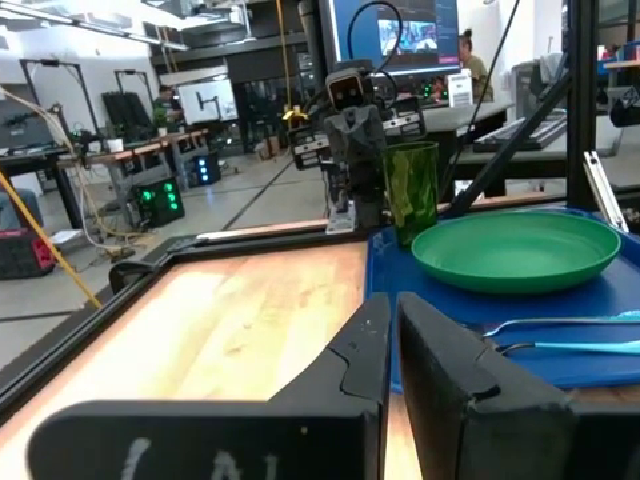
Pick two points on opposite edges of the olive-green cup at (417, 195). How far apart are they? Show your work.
Real span ≈ 7.4 cm
Endpoints: (388, 195), (436, 195)
Span in pixels = 436 - 388 = 48 px
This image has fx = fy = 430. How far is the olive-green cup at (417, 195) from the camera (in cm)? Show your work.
Distance from the camera = focal length · real span / span in pixels = 430 · 7.4 / 48 = 66.3 cm
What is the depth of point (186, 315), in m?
0.580
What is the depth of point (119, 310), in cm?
60.3
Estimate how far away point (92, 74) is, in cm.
507.0
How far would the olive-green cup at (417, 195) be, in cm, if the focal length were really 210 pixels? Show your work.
Distance from the camera = focal length · real span / span in pixels = 210 · 7.4 / 48 = 32.4 cm
